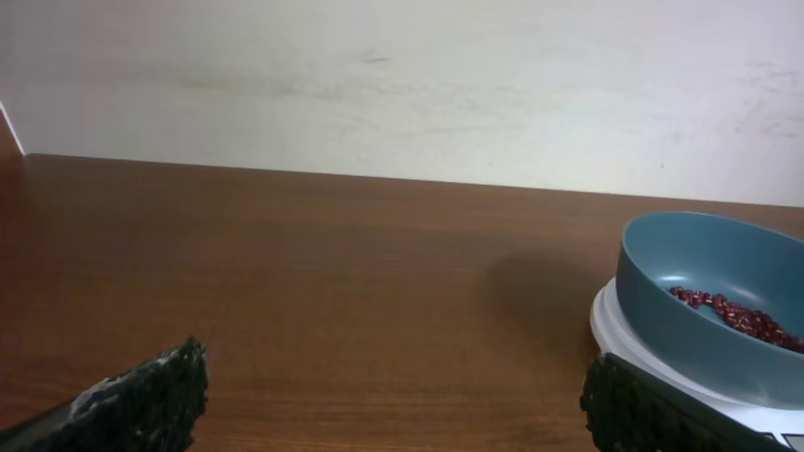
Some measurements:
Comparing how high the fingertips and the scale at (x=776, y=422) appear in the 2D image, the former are higher.
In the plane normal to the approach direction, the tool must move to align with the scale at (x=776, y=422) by 0.25 metres to the right and 0.16 metres down.
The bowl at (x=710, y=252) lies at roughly 0.35 metres from the camera.
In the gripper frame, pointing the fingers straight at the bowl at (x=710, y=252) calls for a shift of 0.27 metres to the right and 0.10 metres down.
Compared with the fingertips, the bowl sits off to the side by 0.27 metres to the right.
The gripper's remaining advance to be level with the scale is 0.11 metres.
